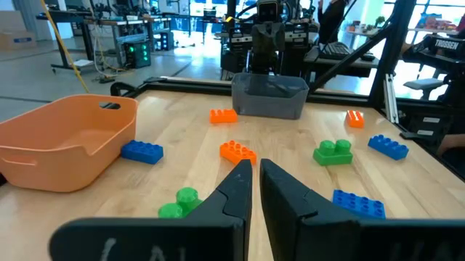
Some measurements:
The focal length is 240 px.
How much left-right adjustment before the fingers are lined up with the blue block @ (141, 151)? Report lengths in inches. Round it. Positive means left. +7
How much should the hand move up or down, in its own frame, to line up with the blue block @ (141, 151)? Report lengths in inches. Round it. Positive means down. +4
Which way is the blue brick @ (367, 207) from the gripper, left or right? right
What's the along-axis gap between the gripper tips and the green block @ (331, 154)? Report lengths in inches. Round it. 11
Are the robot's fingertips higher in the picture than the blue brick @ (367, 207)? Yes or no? Yes.
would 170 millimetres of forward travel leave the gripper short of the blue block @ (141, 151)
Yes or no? Yes.
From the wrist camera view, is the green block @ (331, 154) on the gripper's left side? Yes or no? No.
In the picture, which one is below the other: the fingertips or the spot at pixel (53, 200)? The spot at pixel (53, 200).
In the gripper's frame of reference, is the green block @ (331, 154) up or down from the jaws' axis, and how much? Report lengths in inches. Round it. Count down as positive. +5
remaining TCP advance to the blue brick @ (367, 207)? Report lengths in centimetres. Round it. 16
